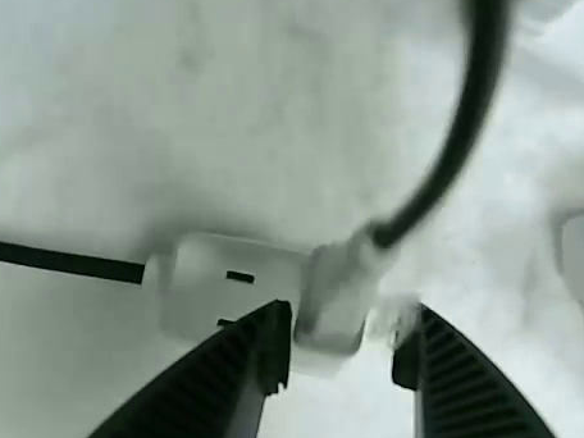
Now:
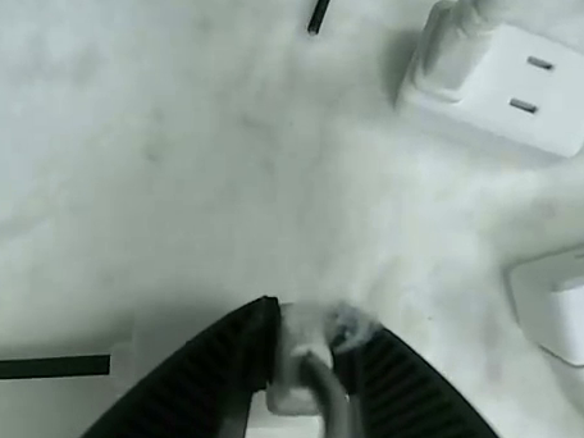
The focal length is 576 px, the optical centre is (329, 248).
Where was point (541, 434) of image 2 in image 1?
[565, 381]
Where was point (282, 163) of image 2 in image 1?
[332, 82]
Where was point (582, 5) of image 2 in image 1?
out of view
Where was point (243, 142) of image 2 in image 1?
[291, 54]
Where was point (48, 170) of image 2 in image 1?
[72, 70]
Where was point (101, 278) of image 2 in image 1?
[133, 194]
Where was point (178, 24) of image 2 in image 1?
out of view
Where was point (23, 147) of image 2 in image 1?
[44, 40]
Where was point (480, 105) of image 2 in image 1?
[568, 42]
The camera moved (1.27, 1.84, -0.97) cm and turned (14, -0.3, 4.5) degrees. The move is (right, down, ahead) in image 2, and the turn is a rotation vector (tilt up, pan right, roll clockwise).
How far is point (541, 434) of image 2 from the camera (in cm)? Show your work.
Match in image 1: (565, 381)
Lens distortion: small
Corrected for the turn = (565, 381) rotated by (-14, 0.3, -4.5) degrees = (606, 520)
Parallax in y = 520 − 434 = 86 px
Pixels from centre = 520 − 248 = 272 px
Depth = (focal length × move down − pixels from centre × move ahead) ÷ parallax = (576 × 1.84 − 272 × (-0.97)) ÷ 86 = (1059.84 − (-263.84)) ÷ 86 = 1323.68 ÷ 86 = 15.4 cm
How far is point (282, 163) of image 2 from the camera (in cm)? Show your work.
Match in image 1: (332, 82)
Lens distortion: small
Corrected for the turn = (332, 82) rotated by (-14, 0.3, -4.5) degrees = (328, 227)
Parallax in y = 227 − 163 = 64 px
Pixels from centre = 227 − 248 = -21 px
Depth = (focal length × move down − pixels from centre × move ahead) ÷ parallax = (576 × 1.84 − (-21) × (-0.97)) ÷ 64 = (1059.84 − 20.37) ÷ 64 = 1039.47 ÷ 64 = 16.2 cm
